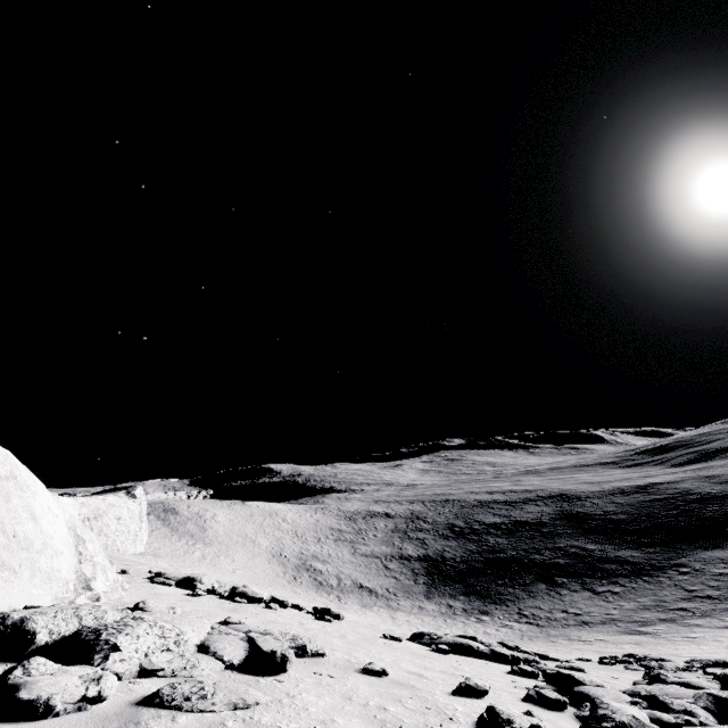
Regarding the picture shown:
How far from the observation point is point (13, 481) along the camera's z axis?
781 cm

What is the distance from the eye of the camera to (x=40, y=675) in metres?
3.37

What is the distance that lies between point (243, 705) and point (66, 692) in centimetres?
165

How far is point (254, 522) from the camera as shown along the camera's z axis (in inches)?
2835

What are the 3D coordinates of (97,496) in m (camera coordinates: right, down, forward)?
(-30.02, 14.92, 40.97)

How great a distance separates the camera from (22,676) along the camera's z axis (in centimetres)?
331

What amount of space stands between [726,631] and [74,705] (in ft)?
125

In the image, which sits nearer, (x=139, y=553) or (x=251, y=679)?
(x=251, y=679)

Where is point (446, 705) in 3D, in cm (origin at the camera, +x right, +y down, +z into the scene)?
(114, 472, 503)

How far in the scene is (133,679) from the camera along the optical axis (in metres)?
4.14

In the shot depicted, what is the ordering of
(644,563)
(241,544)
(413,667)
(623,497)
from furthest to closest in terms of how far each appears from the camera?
1. (623,497)
2. (241,544)
3. (644,563)
4. (413,667)

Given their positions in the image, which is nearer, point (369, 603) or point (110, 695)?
point (110, 695)

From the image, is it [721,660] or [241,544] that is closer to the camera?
[721,660]

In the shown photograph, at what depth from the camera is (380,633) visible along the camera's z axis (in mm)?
13312

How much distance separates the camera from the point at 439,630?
35.3 m

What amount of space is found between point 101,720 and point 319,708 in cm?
223

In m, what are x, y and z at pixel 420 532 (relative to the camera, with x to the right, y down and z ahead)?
(11.60, 34.80, 75.00)

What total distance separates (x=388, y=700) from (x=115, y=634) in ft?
11.8

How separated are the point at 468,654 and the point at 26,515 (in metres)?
12.0

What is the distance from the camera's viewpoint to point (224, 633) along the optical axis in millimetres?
6004

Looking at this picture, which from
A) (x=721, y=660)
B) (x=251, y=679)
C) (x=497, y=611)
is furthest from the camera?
(x=497, y=611)

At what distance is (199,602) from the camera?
11281 mm

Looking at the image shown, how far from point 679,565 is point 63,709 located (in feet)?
194
